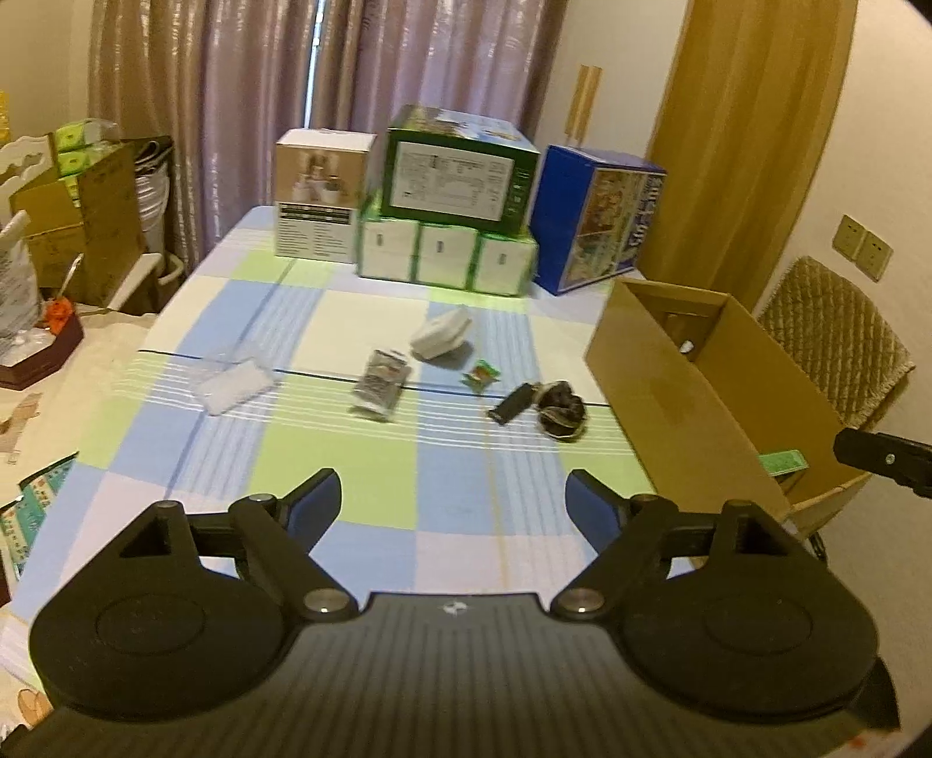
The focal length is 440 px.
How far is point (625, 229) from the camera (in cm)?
70.7
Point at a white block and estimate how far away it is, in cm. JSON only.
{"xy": [441, 334], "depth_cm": 46.9}
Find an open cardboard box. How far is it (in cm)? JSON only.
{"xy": [688, 397], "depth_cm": 36.5}
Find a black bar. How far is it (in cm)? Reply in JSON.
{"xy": [513, 404], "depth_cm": 46.9}
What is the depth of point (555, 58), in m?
1.187
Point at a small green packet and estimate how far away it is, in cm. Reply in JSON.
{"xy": [481, 375], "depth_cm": 48.6}
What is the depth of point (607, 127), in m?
0.877
